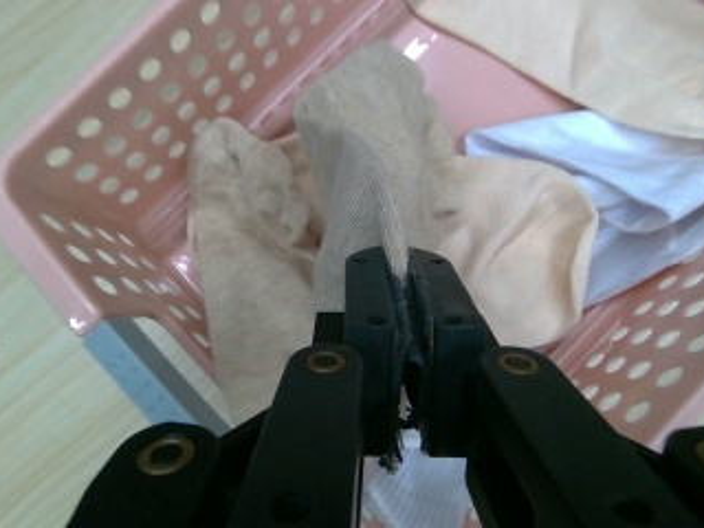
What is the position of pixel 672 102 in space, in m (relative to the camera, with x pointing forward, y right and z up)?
(0.212, 0.144, 0.073)

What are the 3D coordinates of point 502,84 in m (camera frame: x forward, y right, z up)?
(0.233, 0.074, 0.088)

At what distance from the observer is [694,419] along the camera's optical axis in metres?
0.133

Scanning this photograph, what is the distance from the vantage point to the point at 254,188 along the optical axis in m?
0.195

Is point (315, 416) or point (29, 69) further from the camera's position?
point (29, 69)

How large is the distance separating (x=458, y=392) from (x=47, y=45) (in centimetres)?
28.2

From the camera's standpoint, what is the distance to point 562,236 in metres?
0.198

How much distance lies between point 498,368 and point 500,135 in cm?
16.6

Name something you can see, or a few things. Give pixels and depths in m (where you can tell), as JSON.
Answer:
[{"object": "white cloth", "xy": [647, 188], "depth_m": 0.183}, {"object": "beige sock", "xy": [372, 166]}]

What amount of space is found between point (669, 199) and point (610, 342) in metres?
0.061

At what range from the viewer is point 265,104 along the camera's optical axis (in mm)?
234

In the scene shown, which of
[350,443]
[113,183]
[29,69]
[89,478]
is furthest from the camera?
[29,69]

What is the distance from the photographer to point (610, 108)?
0.218m

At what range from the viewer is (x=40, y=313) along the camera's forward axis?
234mm

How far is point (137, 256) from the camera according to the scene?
0.208 metres

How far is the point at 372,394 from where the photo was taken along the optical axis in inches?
3.21

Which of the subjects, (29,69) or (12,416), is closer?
(12,416)

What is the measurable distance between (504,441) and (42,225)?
16.0 centimetres
